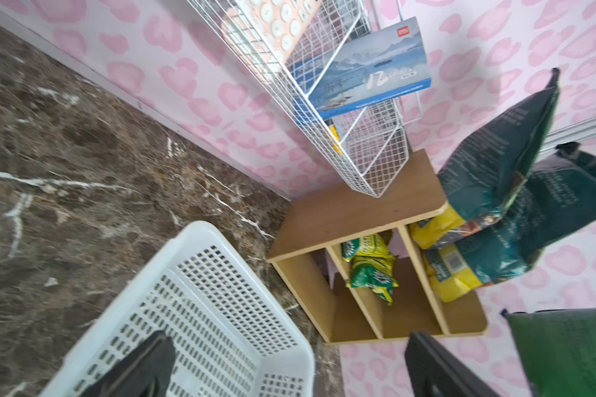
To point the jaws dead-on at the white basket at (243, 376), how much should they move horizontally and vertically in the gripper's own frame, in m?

Move 0.084m to the left and 0.371m down to align with the white basket at (243, 376).

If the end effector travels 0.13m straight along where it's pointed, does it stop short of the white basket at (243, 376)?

Yes.

